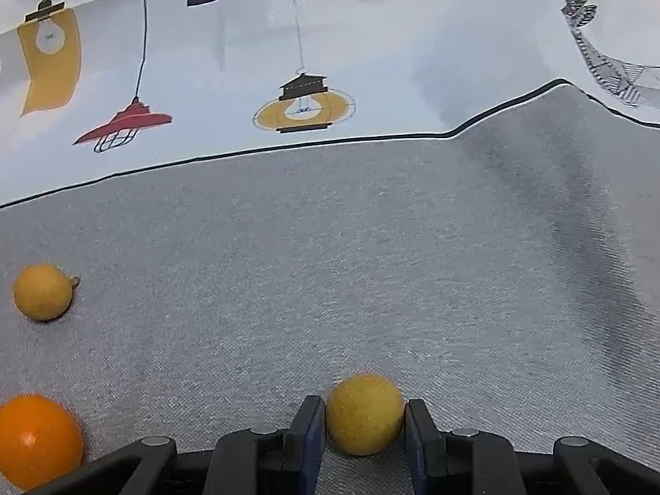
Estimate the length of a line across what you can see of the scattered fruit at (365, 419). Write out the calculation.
Actual size ≈ 2.5 cm
Endpoints: (365, 373), (365, 455)
Size in the image = 455 − 373 = 82 px
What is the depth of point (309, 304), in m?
0.20
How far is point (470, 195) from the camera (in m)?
0.24
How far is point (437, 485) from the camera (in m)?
0.10
